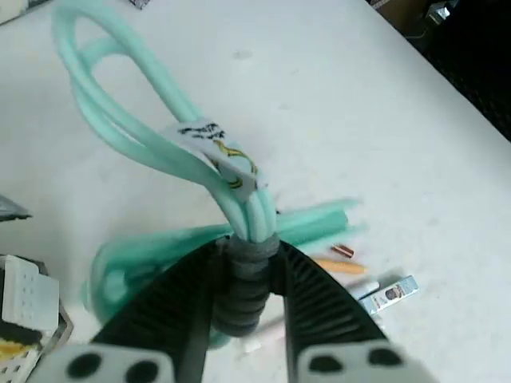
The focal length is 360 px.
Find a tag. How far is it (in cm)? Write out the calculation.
Location: (203, 136)
Edge pixels: (182, 123), (258, 188)
Apparent span = sqrt((258 - 182)^2 + (188 - 123)^2) = 100 px
Physical span: about 3.4 cm
Depth = focal length * physical span / apparent span = 360 * 3.4 / 100 = 12.2 cm
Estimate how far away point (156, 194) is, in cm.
34.8
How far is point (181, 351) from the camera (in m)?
0.080
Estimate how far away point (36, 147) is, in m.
0.344
